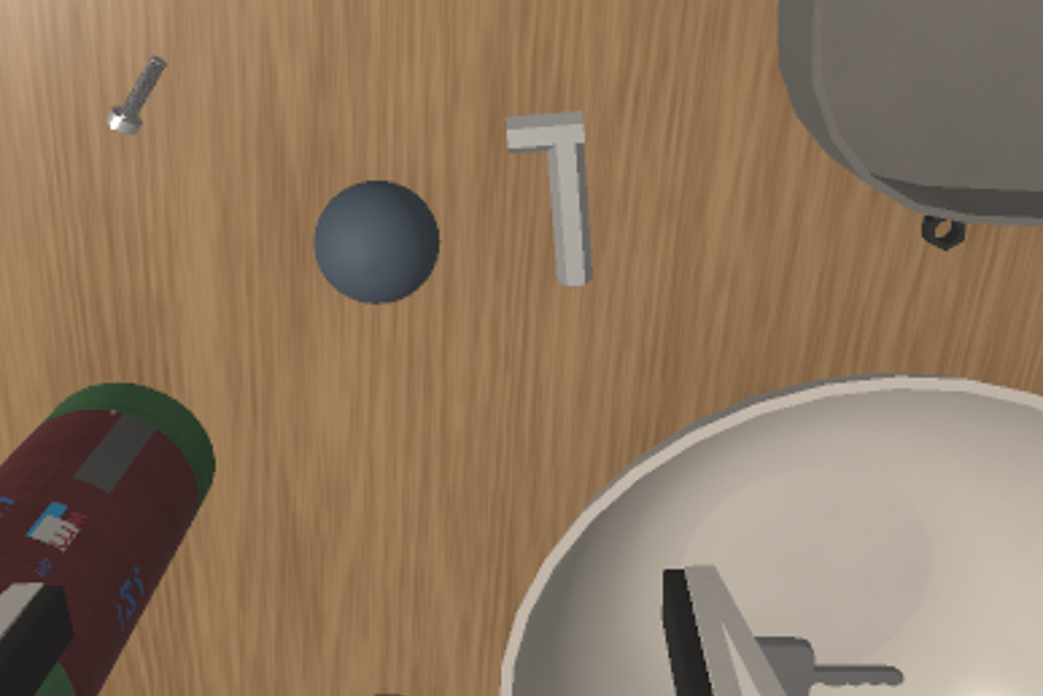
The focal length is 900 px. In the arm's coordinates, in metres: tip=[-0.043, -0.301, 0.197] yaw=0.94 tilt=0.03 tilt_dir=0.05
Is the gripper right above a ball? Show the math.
Ball: pixel (375, 241)
Spot straight below the gripper: (456, 203)
Gap right in the picture ≈ -0.016 m
Gap up in the picture ≈ 0.000 m
Picture right, in the arm's axes = (cos(yaw), sin(yaw)) = (cos(0.94), sin(0.94)) = (0.590, 0.808)
Picture up, in the arm's axes = (-sin(yaw), cos(yaw)) = (-0.808, 0.590)
Move = gap right × picture right + gap up × picture up = -0.016 × (0.590, 0.808) + 0.000 × (-0.808, 0.590) = (-0.009, -0.013) m
Goal = tip + move = (-0.043, -0.301) + (-0.009, -0.013) = (-0.052, -0.314) m
Distance to move = √((-0.009)² + (-0.013)²) = 0.016 m
Lined up (within 0.02 m)? 0.016 < 0.02, so yes
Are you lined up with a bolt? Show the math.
Bolt: pixel (130, 109)
Spot straight below the gripper: (456, 203)
Gap right in the picture ≈ -0.077 m
Gap up in the picture ≈ 0.028 m
Picture right, in the arm's axes = (cos(yaw), sin(yaw)) = (cos(0.94), sin(0.94)) = (0.590, 0.808)
Picture up, in the arm's axes = (-sin(yaw), cos(yaw)) = (-0.808, 0.590)
Move = gap right × picture right + gap up × picture up = -0.077 × (0.590, 0.808) + 0.028 × (-0.808, 0.590) = (-0.068, -0.046) m
Goal = tip + move = (-0.043, -0.301) + (-0.068, -0.046) = (-0.111, -0.347) m
Distance to move = √((-0.068)² + (-0.046)²) = 0.082 m
Lined up (within 0.02 m)? 0.082 ≥ 0.02, so no
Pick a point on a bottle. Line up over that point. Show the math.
Bottle: pixel (25, 524)
Spot straight below the gripper: (456, 203)
Gap right in the picture ≈ -0.091 m
Gap up in the picture ≈ -0.049 m
Picture right, in the arm's axes = (cos(yaw), sin(yaw)) = (cos(0.94), sin(0.94)) = (0.590, 0.808)
Picture up, in the arm's axes = (-sin(yaw), cos(yaw)) = (-0.808, 0.590)
Move = gap right × picture right + gap up × picture up = -0.091 × (0.590, 0.808) + (-0.049) × (-0.808, 0.590) = (-0.014, -0.102) m
Goal = tip + move = (-0.043, -0.301) + (-0.014, -0.102) = (-0.057, -0.403) m
Distance to move = √((-0.014)² + (-0.102)²) = 0.103 m
Already lined up (within 0.02 m)? 0.103 ≥ 0.02, so no
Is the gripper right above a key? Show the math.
Key: pixel (807, 673)
Spot straight below the gripper: (456, 203)
Gap right in the picture ≈ 0.101 m
Gap up in the picture ≈ -0.153 m
Picture right, in the arm's axes = (cos(yaw), sin(yaw)) = (cos(0.94), sin(0.94)) = (0.590, 0.808)
Picture up, in the arm's axes = (-sin(yaw), cos(yaw)) = (-0.808, 0.590)
Move = gap right × picture right + gap up × picture up = 0.101 × (0.590, 0.808) + (-0.153) × (-0.808, 0.590) = (0.183, -0.009) m
Goal = tip + move = (-0.043, -0.301) + (0.183, -0.009) = (0.140, -0.310) m
Distance to move = √(0.183² + (-0.009)²) = 0.183 m
Lined up (within 0.02 m)? 0.183 ≥ 0.02, so no
